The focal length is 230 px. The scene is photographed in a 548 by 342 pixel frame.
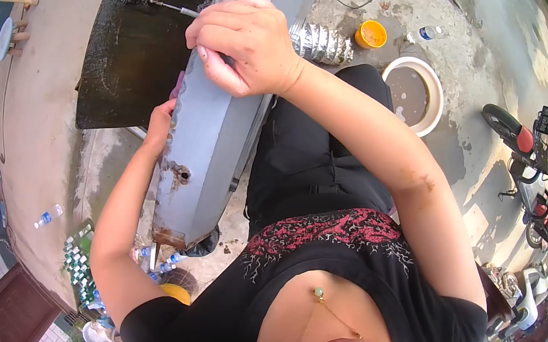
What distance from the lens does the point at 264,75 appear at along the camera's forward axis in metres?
0.182

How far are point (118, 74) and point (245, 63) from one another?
0.384 meters

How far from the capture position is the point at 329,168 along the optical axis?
462 millimetres

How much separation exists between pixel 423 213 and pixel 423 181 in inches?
1.40

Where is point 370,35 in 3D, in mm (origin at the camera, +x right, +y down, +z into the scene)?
(463, -628, 836)

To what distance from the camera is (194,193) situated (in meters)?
0.253

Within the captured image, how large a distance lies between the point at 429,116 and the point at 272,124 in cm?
88.4

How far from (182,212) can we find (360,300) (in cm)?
22.9

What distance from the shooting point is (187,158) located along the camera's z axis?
0.771ft

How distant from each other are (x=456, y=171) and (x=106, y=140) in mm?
1906

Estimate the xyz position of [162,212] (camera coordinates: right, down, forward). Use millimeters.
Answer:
(-143, 54, 260)

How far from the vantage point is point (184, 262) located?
1.377 m

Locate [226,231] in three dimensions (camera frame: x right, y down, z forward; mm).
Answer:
(-266, 342, 1222)

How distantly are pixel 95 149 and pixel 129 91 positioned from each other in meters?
0.738

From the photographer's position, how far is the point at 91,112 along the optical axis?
35.1cm

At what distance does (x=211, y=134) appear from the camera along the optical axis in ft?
0.743

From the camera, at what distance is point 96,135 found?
2.736 feet

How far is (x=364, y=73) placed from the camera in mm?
511
